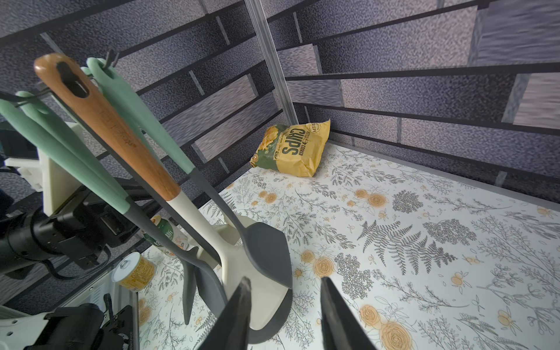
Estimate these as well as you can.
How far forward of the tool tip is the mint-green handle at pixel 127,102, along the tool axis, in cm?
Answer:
11.0 cm
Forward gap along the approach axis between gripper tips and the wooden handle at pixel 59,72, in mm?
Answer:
79 mm
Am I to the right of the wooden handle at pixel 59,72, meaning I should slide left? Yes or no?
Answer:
yes
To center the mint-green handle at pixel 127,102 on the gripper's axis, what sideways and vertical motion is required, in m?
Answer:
0.133 m left and 0.066 m up
